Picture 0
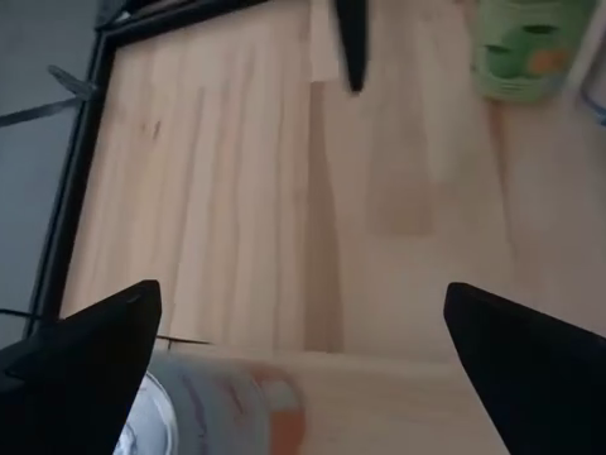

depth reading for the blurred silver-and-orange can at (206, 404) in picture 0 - 15.8 centimeters.
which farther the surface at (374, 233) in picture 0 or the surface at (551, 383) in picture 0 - The surface at (374, 233) in picture 0.
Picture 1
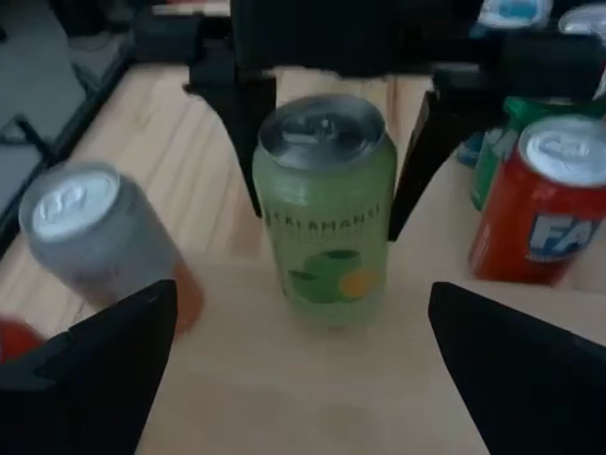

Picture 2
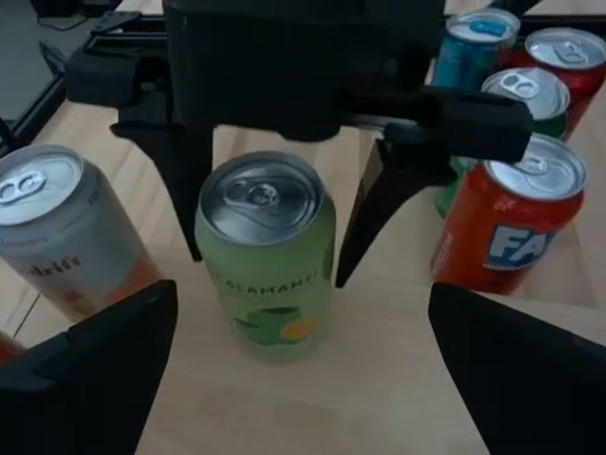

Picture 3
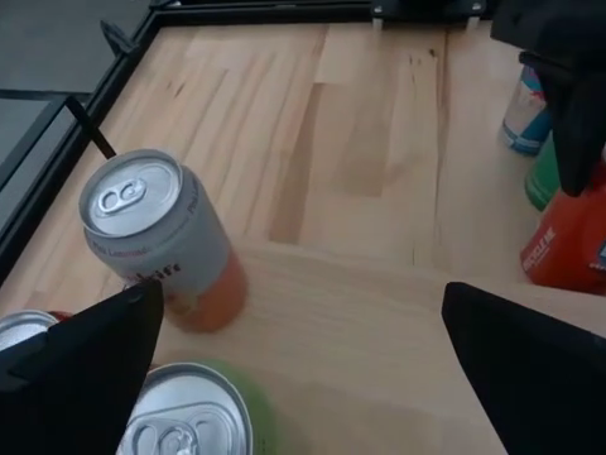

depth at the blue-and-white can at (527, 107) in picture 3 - 34.8 centimeters.
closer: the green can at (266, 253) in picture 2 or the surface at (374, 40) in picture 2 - The surface at (374, 40) in picture 2.
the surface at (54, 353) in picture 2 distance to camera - 6.2 centimeters.
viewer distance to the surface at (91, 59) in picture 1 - 241.6 centimeters.
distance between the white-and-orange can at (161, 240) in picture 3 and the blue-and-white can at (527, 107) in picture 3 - 31.4 centimeters.
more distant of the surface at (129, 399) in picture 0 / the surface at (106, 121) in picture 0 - The surface at (106, 121) in picture 0.
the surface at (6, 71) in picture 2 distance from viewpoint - 213.5 centimeters.
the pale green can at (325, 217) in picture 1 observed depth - 17.2 centimeters.
